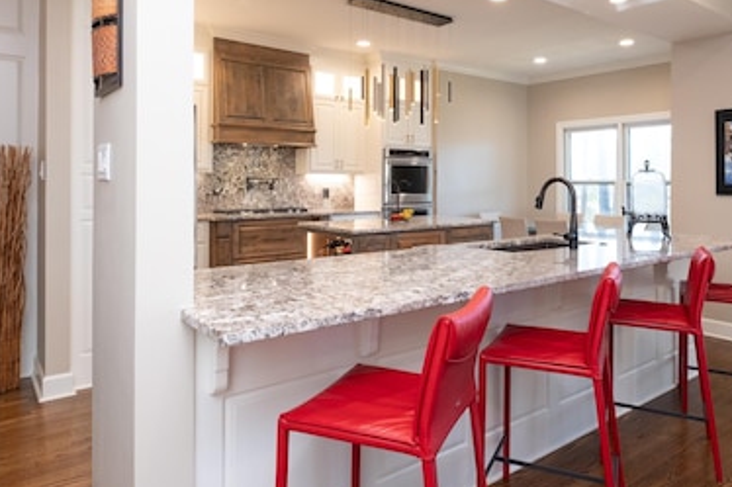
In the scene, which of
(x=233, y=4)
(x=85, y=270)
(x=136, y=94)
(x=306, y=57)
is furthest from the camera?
(x=306, y=57)

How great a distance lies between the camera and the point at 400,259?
2.53 meters

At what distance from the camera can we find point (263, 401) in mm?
1803

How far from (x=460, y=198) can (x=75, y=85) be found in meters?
4.86

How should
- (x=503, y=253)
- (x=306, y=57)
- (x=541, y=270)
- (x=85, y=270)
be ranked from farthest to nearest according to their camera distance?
(x=306, y=57) > (x=85, y=270) > (x=503, y=253) > (x=541, y=270)

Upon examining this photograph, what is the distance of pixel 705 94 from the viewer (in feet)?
13.8

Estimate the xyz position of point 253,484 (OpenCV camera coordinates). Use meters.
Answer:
(-0.30, 0.67, 1.81)

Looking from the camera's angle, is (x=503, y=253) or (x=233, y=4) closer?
(x=503, y=253)

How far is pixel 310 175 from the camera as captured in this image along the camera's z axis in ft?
21.7

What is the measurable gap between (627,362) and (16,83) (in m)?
3.97

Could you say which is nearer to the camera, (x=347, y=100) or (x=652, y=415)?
(x=652, y=415)

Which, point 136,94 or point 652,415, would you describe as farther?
point 652,415

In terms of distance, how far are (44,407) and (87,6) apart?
226 cm

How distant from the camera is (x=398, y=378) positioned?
5.71 feet

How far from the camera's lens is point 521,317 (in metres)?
2.46

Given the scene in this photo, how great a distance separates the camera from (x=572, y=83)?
728cm

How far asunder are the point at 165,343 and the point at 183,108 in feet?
1.98

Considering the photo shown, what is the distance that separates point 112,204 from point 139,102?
401 mm

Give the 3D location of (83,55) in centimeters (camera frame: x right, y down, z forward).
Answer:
(-161, -110, 355)

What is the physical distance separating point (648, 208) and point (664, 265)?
8.00ft

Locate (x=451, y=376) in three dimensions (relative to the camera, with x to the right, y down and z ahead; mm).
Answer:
(213, 317, 1440)

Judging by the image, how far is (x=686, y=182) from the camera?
439 centimetres

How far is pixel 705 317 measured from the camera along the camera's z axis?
440cm
